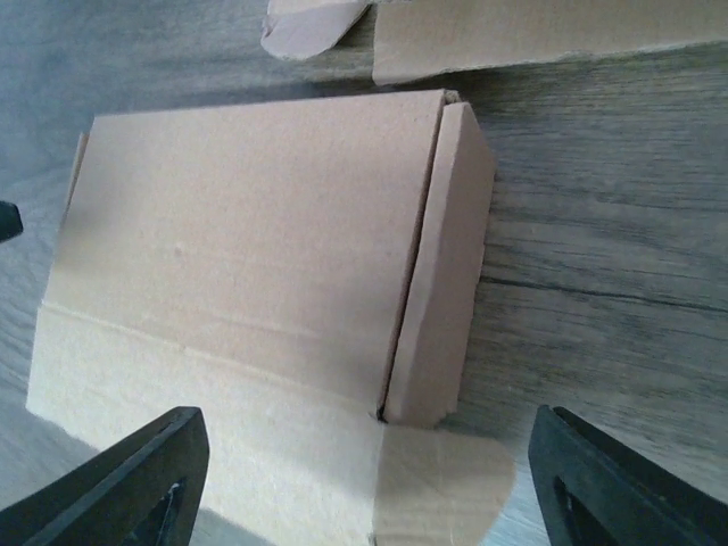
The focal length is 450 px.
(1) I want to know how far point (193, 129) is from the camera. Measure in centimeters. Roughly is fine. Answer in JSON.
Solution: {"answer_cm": 17}
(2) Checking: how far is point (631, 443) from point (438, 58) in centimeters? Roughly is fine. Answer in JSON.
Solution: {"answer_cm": 15}
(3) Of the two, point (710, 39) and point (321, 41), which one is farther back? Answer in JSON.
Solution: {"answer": "point (321, 41)"}
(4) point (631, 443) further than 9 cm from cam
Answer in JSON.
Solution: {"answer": true}
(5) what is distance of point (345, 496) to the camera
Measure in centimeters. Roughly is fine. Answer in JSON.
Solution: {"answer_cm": 12}
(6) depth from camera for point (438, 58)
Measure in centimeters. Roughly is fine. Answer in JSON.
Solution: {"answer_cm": 17}
